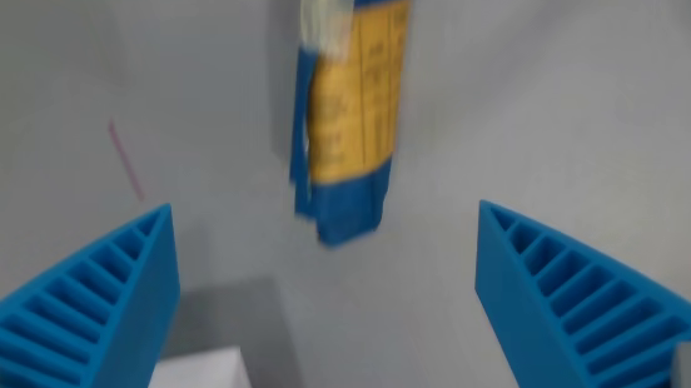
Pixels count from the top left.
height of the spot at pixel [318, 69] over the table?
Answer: It's 3.4 cm up.
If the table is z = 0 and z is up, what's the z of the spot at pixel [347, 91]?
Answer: Its height is 3.4 cm.
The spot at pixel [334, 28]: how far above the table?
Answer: Its height is 3.6 cm.
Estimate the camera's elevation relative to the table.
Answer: The camera is at 25.6 cm.
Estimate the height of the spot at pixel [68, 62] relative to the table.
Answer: It's 0.0 cm up.
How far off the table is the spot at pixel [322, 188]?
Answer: It's 3.5 cm up.
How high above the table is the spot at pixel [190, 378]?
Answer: Its height is 1.6 cm.
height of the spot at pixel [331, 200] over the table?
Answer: It's 3.5 cm up.
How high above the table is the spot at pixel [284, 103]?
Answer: It's 0.0 cm up.
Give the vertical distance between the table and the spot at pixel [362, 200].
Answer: Its height is 2.9 cm.
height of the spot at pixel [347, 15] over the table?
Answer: It's 3.5 cm up.
